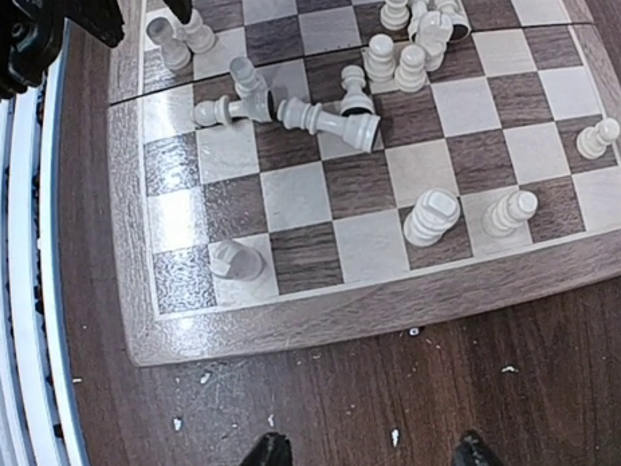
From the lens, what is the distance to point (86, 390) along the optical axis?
239 millimetres

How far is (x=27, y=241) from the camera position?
258 mm

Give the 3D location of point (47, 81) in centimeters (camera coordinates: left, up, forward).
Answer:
(19.0, 10.4, 27.6)

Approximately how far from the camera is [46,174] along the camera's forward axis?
0.264 meters

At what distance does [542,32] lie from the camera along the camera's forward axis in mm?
214

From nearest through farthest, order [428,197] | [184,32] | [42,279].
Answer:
1. [428,197]
2. [184,32]
3. [42,279]

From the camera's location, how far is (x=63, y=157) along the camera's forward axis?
0.264m

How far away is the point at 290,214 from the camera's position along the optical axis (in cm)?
21.5

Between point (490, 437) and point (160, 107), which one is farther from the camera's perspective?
point (160, 107)

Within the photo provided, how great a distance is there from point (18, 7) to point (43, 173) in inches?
8.66

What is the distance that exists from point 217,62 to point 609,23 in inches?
10.03

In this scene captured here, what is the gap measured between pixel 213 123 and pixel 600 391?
25.1cm

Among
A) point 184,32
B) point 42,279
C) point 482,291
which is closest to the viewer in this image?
point 482,291

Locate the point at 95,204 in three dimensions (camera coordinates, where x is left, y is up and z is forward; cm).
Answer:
(13.0, 1.6, 25.6)

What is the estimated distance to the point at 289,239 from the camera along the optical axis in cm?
21.3

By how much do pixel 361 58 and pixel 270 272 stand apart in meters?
0.118

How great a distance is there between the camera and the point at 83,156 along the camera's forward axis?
26.2 centimetres

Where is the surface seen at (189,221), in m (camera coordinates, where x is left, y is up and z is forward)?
(0.060, 0.005, 0.220)

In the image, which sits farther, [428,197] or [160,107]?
[160,107]

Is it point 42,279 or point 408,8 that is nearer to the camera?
point 408,8

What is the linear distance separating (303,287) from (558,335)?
0.137m

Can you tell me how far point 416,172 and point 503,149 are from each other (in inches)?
1.82

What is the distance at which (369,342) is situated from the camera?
0.740 ft
